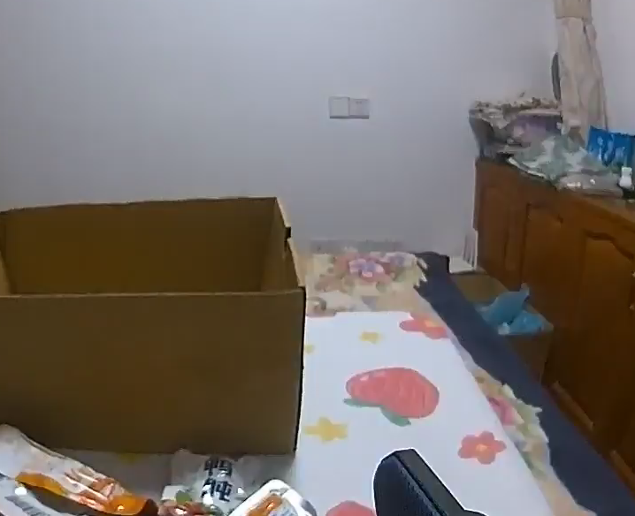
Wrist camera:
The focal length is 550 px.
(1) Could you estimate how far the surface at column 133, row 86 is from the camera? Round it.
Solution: 81 in
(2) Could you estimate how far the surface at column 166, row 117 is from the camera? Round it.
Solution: 83 in
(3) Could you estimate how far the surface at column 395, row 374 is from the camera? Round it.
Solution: 18 in
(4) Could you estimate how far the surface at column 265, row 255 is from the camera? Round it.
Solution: 21 in
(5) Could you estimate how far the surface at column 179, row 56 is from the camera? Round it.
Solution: 81 in
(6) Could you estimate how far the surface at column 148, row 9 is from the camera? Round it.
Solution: 77 in
